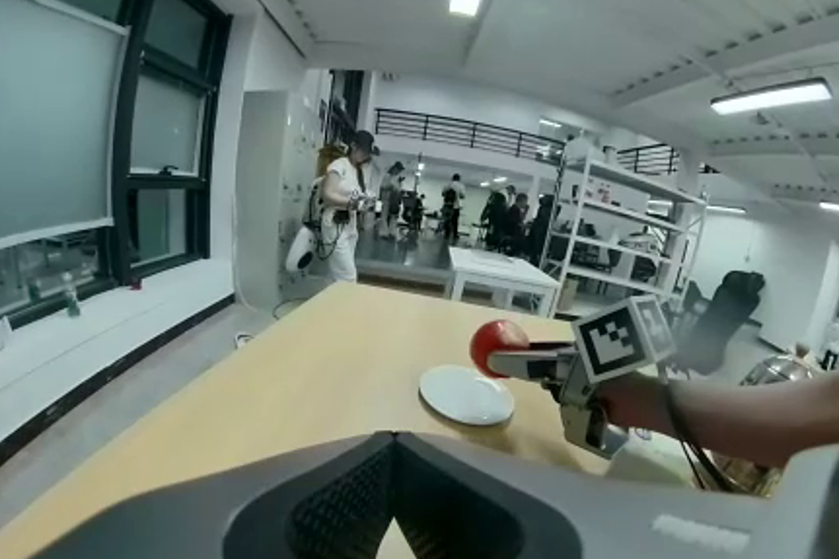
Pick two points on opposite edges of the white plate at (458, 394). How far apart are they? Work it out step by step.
Actual size ≈ 14.6 cm
Opposite edges: (422, 376), (509, 416)
Size in the image = √((509 − 422)² + (416 − 376)²) = 96 px
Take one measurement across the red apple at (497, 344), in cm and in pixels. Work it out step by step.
Actual size ≈ 7.4 cm
Opposite edges: (480, 368), (513, 323)
Size in the image = √((513 − 480)² + (368 − 323)²) = 56 px
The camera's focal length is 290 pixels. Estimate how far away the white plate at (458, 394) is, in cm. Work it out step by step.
Depth = focal length × actual size ÷ size in the image = 290 × 14.6 ÷ 96 = 44.1 cm
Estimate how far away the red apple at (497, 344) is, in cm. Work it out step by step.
Depth = focal length × actual size ÷ size in the image = 290 × 7.4 ÷ 56 = 38.3 cm
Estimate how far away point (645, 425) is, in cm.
22.6
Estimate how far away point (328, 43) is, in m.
2.670
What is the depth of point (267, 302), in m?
2.452
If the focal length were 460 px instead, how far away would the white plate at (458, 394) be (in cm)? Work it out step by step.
Depth = focal length × actual size ÷ size in the image = 460 × 14.6 ÷ 96 = 70.0 cm
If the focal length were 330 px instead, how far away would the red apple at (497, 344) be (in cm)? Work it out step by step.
Depth = focal length × actual size ÷ size in the image = 330 × 7.4 ÷ 56 = 43.6 cm
